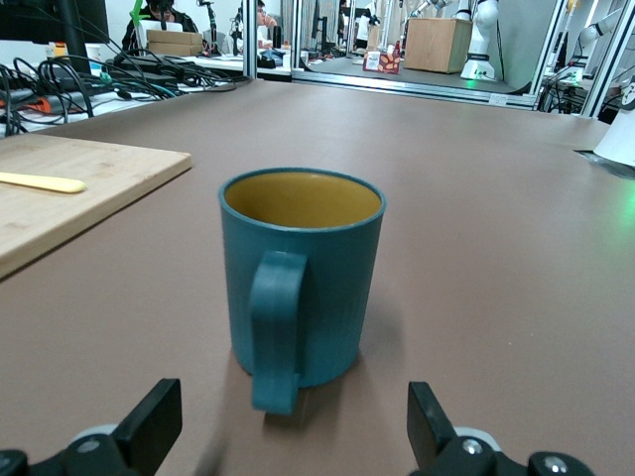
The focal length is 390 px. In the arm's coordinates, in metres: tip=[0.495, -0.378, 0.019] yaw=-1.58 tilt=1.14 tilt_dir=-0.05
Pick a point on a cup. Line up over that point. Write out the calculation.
Cup: pixel (301, 280)
Going straight down, the gripper lands at: (296, 387)
Offset right in the picture ≈ 0.000 m
Offset up in the picture ≈ 0.009 m
Picture right, in the arm's axes = (cos(yaw), sin(yaw)) = (cos(-1.58), sin(-1.58)) = (-0.009, -1.000)
Picture up, in the arm's axes = (-sin(yaw), cos(yaw)) = (1.000, -0.009)
Move = offset right × picture right + offset up × picture up = 0.000 × (-0.009, -1.000) + 0.009 × (1.000, -0.009) = (0.009, 0.000) m
New position = tip + move = (0.495, -0.378) + (0.009, 0.000) = (0.504, -0.378) m
Distance to move = √(0.009² + 0.000²) = 0.009 m
Lined up to begin with (within 0.02 m)? 0.009 < 0.02, so yes
